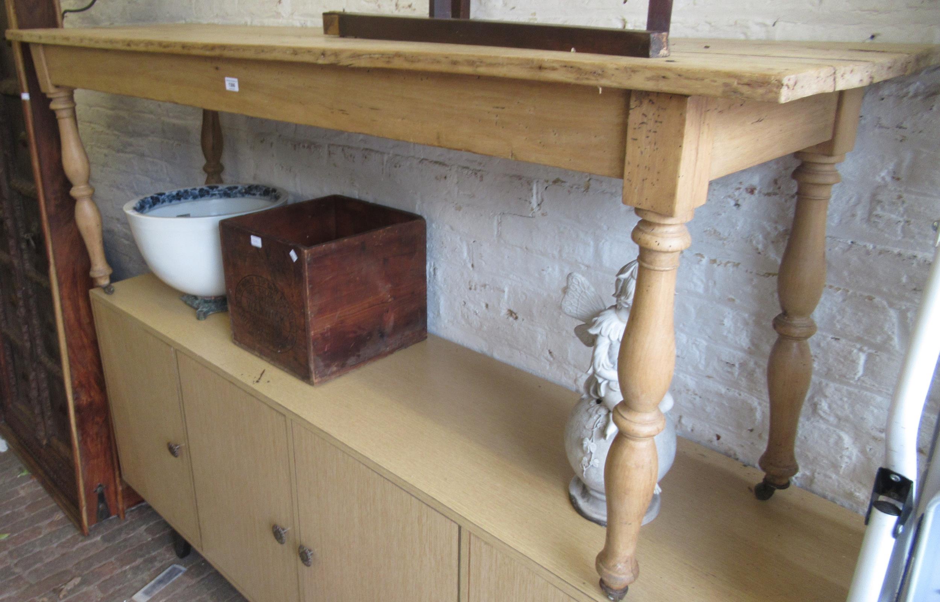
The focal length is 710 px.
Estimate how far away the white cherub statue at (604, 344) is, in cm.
92.9
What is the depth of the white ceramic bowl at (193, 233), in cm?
157.1
